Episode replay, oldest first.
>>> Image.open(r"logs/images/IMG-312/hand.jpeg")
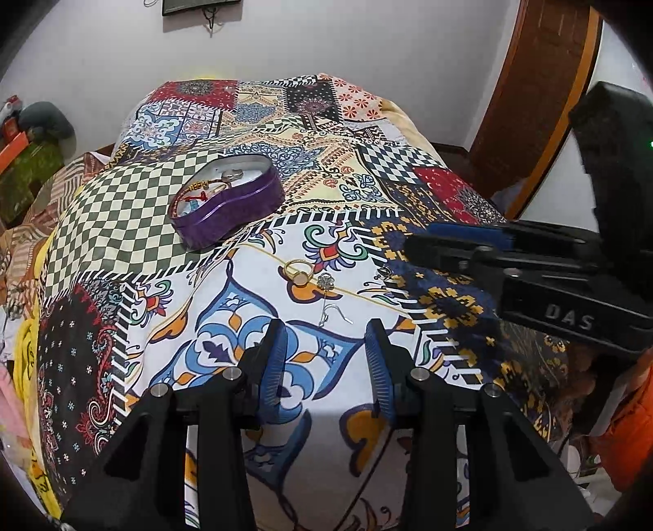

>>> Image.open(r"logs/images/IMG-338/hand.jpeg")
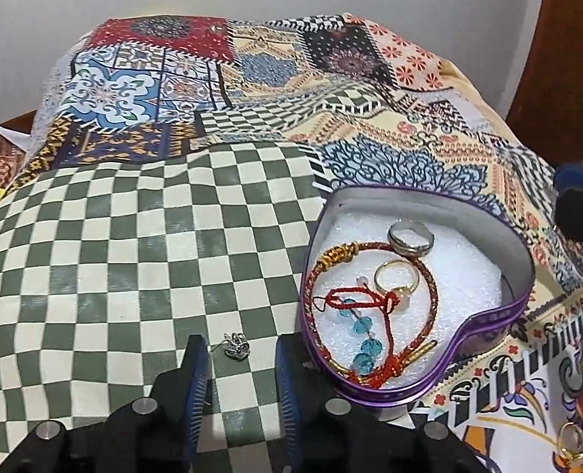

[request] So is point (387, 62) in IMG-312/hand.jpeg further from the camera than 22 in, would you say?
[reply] yes
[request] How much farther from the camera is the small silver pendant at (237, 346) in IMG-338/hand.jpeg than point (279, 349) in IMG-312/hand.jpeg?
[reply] 1.1 in
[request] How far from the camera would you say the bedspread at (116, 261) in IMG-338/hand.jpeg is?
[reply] about 5.4 in
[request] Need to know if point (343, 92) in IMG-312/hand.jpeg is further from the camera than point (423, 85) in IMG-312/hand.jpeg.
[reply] no
